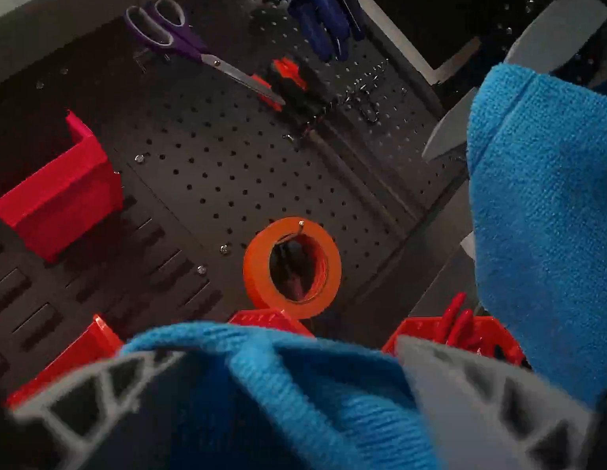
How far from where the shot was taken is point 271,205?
0.51 metres

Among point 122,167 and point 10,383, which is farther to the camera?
point 122,167

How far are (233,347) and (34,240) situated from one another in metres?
0.30

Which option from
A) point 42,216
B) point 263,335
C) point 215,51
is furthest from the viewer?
point 215,51

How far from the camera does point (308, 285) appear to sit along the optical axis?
18.78 inches

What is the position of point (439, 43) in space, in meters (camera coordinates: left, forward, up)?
(-0.163, 0.439, 0.229)

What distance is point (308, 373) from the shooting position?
10.6 centimetres

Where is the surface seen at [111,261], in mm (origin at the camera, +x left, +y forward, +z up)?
(216, 418, -30)

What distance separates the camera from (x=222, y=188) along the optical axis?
48.8 cm

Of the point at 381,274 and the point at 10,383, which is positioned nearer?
the point at 10,383

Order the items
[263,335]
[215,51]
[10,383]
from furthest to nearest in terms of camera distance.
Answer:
[215,51] > [10,383] > [263,335]

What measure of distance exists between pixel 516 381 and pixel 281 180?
1.519 feet

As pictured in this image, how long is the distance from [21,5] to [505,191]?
29.97 inches

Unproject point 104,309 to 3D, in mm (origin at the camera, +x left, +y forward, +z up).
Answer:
(218, 404, -82)

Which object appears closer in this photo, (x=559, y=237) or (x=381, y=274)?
(x=559, y=237)

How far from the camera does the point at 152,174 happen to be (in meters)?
0.46

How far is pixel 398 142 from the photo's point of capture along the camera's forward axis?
2.024 ft

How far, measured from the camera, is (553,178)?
0.16 metres

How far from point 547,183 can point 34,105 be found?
52.1 centimetres

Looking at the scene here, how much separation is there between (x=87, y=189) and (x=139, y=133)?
168 millimetres

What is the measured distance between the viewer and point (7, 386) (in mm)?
349

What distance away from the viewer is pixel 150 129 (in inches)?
18.48

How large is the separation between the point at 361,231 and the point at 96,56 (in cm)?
42.8
